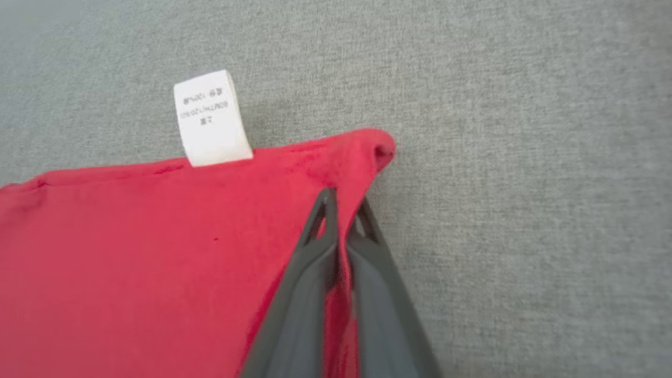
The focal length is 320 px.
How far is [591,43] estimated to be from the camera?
0.110m

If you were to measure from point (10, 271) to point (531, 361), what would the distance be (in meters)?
0.241

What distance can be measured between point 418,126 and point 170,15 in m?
0.169

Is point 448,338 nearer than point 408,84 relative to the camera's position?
Yes

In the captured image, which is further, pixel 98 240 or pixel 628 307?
pixel 98 240

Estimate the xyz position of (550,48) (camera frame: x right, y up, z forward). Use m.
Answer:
(0.078, 0.051, 0.113)

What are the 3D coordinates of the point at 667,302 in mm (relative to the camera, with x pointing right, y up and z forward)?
(92, -32, 88)

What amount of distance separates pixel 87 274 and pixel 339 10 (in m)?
0.171

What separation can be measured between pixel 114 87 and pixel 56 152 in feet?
0.171

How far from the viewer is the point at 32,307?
0.492 ft

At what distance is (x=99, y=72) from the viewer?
0.189 meters

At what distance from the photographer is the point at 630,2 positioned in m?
0.109

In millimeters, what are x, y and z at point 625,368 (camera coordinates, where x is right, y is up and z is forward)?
(80, -49, 88)

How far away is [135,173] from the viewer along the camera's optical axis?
0.152 m

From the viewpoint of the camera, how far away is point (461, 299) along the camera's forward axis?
0.339 feet

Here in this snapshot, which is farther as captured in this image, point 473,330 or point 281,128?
point 281,128

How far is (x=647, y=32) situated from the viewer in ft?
0.346

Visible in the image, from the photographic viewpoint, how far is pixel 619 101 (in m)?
0.103

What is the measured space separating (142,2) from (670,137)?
0.278m

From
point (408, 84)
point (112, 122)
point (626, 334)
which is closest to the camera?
point (626, 334)

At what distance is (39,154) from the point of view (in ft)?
0.607

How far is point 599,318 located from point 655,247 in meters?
0.026

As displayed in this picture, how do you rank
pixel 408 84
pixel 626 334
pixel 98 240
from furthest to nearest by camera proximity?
1. pixel 98 240
2. pixel 408 84
3. pixel 626 334
